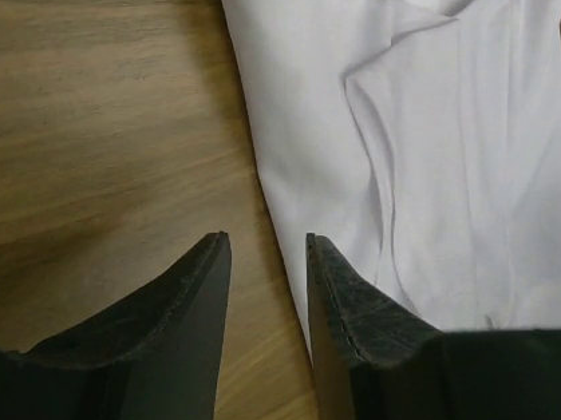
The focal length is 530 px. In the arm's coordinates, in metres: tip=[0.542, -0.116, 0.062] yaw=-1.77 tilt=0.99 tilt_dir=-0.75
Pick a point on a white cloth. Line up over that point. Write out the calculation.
White cloth: pixel (401, 59)
Where the gripper would land: (198, 226)
Offset right in the image ≈ 0.083 m
Offset up in the image ≈ 0.061 m
Image right, in the arm's axes = (cos(yaw), sin(yaw)) = (cos(-1.77), sin(-1.77)) = (-0.198, -0.980)
Image up, in the arm's axes = (-sin(yaw), cos(yaw)) = (0.980, -0.198)
Move = offset right · image right + offset up · image up = 0.083 · (-0.198, -0.980) + 0.061 · (0.980, -0.198) = (0.043, -0.093) m
Goal = tip + move = (0.542, -0.116) + (0.043, -0.093) = (0.585, -0.209) m
Distance to move = √(0.043² + (-0.093)²) = 0.102 m
Lined up to begin with (within 0.02 m)? 0.102 ≥ 0.02, so no
